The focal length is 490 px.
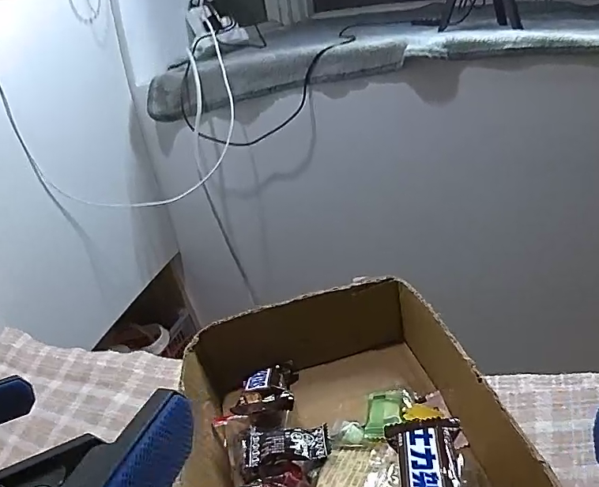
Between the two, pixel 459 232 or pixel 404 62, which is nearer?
pixel 404 62

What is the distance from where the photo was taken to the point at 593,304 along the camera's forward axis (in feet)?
2.167

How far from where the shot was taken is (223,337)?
0.351m

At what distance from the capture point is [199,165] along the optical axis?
793mm

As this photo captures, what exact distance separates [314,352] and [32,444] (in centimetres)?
27.0

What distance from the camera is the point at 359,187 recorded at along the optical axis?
0.710m

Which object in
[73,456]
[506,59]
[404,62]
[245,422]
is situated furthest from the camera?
[404,62]

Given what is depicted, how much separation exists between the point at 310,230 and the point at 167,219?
27.7 centimetres

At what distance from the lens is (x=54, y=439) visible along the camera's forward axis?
1.181 feet

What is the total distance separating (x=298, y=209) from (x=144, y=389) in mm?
433

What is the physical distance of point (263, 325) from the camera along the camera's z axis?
355 mm

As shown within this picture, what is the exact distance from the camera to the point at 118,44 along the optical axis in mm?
719

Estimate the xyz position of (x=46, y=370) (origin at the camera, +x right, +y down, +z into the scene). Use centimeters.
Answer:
(-26.8, 12.6, 44.5)

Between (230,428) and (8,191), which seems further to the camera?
(8,191)

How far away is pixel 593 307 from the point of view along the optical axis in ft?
2.177

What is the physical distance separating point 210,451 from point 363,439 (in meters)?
0.099

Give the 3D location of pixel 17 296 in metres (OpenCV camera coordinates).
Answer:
(-0.377, 0.065, 0.565)

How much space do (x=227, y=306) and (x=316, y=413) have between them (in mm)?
627

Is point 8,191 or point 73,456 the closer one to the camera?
point 73,456

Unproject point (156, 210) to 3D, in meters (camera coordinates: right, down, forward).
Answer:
(-0.257, -0.058, 0.841)

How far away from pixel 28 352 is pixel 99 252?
0.262 metres

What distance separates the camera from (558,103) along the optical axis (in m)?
0.545

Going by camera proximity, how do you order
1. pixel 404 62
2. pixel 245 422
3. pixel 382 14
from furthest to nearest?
pixel 382 14
pixel 404 62
pixel 245 422
